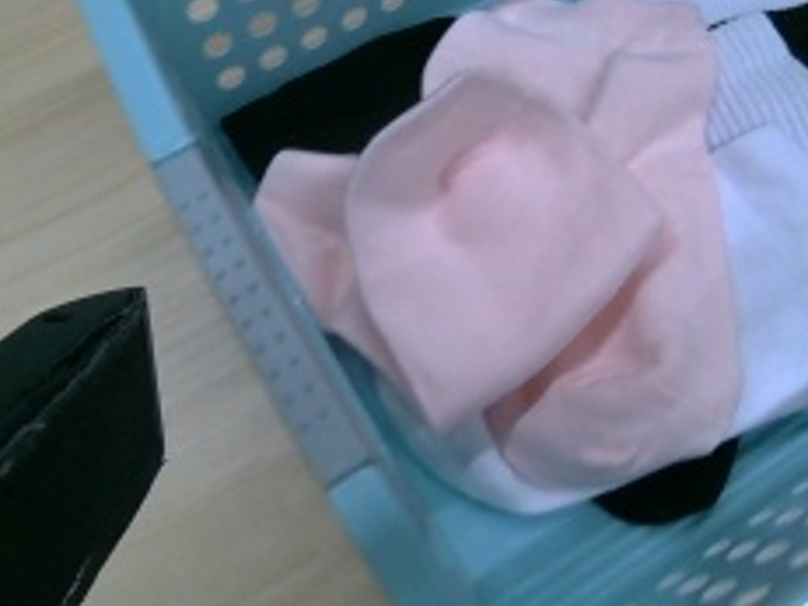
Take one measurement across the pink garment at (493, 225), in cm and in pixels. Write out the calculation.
Actual span ~ 14.5 cm
Edge pixels: (476, 15), (514, 469)
Span in pixels = sqrt((514 - 476)**2 + (469 - 15)**2) = 456 px
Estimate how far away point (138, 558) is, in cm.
21.5
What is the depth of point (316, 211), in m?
0.22
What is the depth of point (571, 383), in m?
0.20
